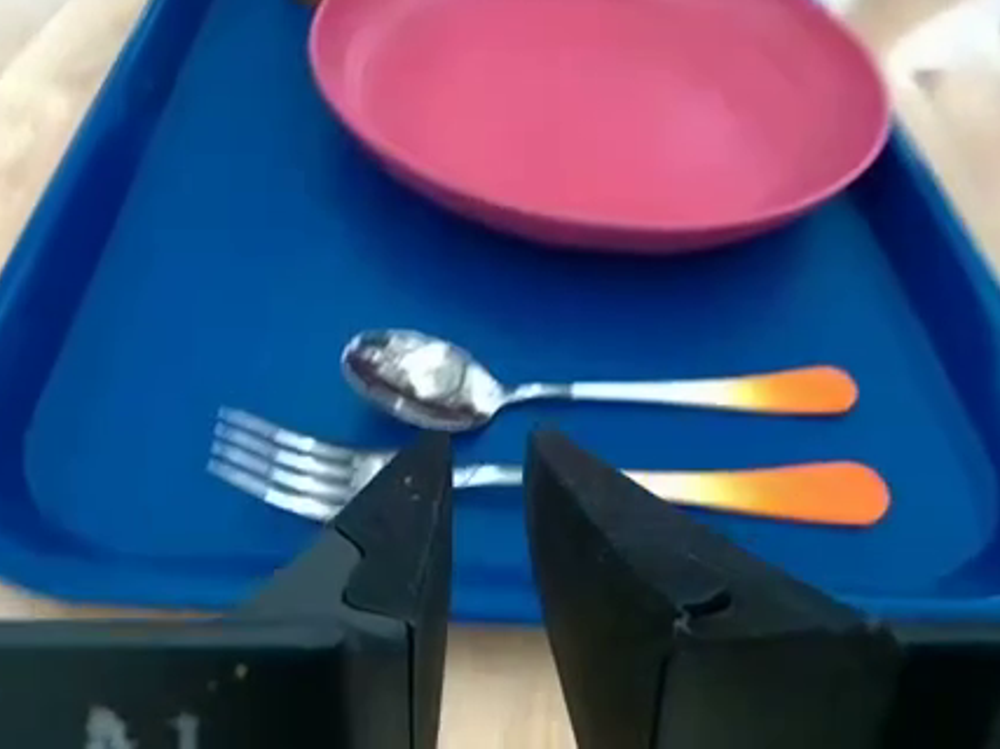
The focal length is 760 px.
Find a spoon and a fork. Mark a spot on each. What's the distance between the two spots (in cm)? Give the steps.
Spoon: at (406, 370), depth ≈ 24.5 cm
Fork: at (293, 469), depth ≈ 23.8 cm
Offset in the image plane ≈ 4.7 cm
Depth offset = 24.5 − 23.8 = 0.7 cm
Distance = √(offset in the image plane² + depth offset²) = √(4.7² + 0.7²) = 4.8 cm
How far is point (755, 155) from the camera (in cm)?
32.7
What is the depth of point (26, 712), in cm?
3.6
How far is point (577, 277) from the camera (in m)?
0.298
